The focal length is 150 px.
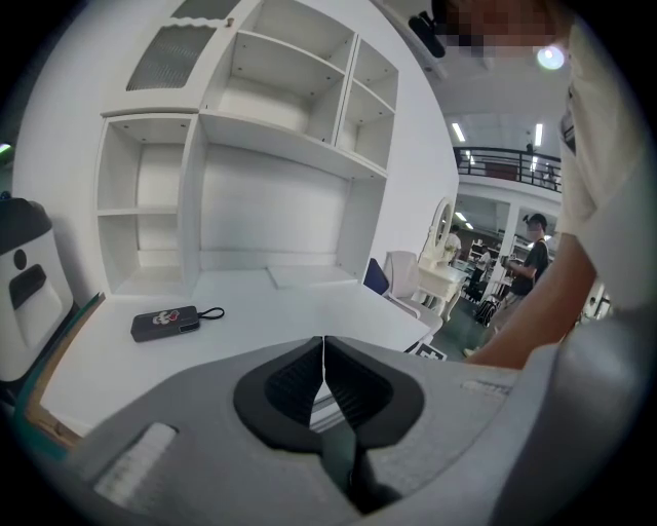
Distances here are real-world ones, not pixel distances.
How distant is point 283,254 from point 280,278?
0.527 ft

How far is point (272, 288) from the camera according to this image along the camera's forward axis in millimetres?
550

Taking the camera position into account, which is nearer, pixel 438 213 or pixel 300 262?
pixel 300 262

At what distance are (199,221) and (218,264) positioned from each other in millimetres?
193

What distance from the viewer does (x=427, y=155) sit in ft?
3.723

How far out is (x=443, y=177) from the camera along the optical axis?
143.5 cm

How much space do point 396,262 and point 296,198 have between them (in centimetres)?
95.9

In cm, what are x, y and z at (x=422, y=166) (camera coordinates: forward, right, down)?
(113.1, 85.6, -83.4)

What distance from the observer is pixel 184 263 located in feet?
1.129

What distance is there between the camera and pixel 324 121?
0.459 metres

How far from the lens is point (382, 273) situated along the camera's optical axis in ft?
3.756

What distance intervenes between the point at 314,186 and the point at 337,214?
0.197 meters

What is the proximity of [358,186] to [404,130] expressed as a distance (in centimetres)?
74.4

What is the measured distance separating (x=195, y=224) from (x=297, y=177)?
1.513 feet

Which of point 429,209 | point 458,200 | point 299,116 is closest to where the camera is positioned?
point 299,116

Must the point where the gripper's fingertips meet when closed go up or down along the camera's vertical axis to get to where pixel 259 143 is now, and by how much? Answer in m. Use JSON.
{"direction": "up", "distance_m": 0.463}

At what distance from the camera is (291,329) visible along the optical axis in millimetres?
375

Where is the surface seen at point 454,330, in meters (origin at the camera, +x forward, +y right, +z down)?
(1.881, 1.980, 1.090)

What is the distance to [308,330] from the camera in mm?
384

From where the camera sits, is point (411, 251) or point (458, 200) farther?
point (458, 200)

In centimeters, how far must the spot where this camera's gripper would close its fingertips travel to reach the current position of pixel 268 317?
34.7

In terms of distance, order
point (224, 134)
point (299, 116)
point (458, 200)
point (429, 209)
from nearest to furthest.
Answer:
point (224, 134)
point (299, 116)
point (429, 209)
point (458, 200)

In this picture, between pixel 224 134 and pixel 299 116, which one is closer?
pixel 224 134

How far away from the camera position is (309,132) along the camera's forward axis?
1.809ft

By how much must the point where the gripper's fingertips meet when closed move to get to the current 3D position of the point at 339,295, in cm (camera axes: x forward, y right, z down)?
(49.1, 4.2, 8.6)

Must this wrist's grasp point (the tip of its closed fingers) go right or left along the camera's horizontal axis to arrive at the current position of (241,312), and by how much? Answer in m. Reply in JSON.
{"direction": "left", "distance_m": 0.244}

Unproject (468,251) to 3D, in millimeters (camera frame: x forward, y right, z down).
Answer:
(4708, 5443, -345)
